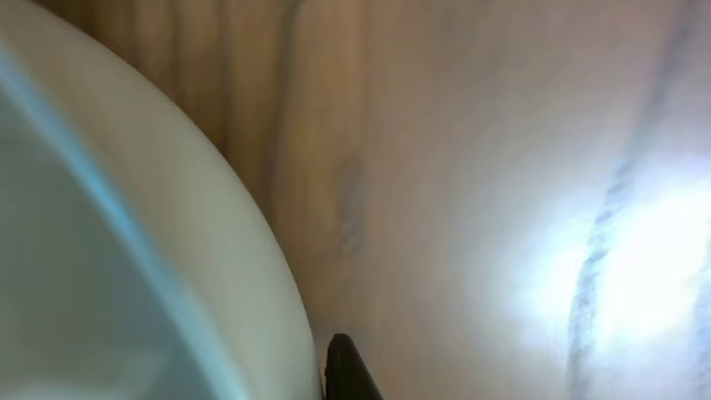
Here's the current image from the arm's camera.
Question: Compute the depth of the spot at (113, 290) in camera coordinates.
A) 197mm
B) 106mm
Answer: B) 106mm

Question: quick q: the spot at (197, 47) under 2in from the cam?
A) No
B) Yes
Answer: A) No

